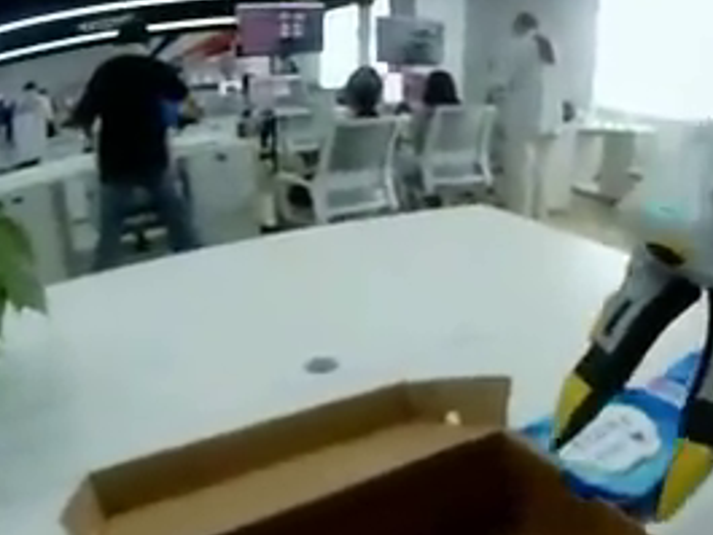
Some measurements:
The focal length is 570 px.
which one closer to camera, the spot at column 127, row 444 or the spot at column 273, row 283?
Between the spot at column 273, row 283 and the spot at column 127, row 444, the nearer to the camera turns out to be the spot at column 127, row 444.

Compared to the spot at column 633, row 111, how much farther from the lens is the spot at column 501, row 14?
How much farther the spot at column 501, row 14 is than the spot at column 633, row 111 from the camera: 3.9 ft.

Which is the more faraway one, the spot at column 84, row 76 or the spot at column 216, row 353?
Ranking the spot at column 84, row 76 and the spot at column 216, row 353 by depth, the farther comes out as the spot at column 84, row 76.

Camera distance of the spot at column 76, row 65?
The distance between the lens and the spot at column 76, row 65 is 19.6 ft.

